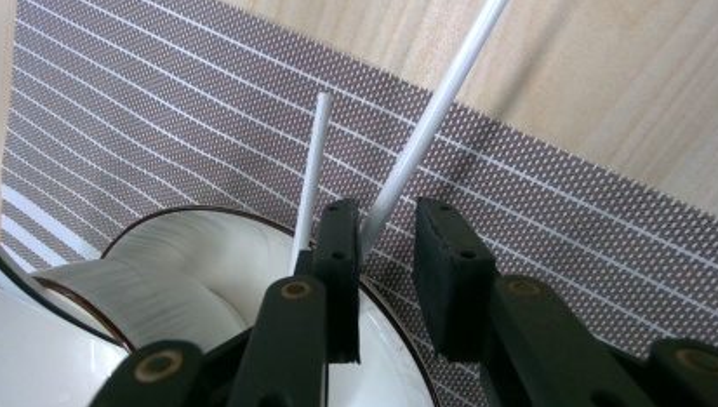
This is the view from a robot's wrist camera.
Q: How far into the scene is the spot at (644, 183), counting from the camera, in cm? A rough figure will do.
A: Around 12 cm
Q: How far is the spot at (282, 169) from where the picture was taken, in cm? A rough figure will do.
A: Around 16 cm
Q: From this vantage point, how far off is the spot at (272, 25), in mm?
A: Around 151 mm
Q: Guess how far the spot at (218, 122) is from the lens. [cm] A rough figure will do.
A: Around 17 cm
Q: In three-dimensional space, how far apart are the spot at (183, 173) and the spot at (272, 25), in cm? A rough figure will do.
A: Around 8 cm
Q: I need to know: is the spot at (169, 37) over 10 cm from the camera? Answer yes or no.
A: Yes
